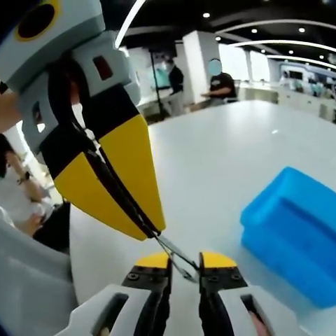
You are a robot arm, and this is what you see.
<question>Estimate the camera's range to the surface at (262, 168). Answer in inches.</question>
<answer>Roughly 10 inches.</answer>
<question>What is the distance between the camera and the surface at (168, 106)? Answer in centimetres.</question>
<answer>Looks like 195 centimetres.</answer>
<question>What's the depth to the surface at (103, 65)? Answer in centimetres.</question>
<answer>It's 6 centimetres away.</answer>
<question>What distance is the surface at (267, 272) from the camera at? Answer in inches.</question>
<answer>Close to 4 inches.</answer>
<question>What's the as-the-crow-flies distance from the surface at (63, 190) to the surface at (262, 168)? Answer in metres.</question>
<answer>Just about 0.30 metres.</answer>
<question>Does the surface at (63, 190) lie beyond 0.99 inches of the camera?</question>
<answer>Yes</answer>
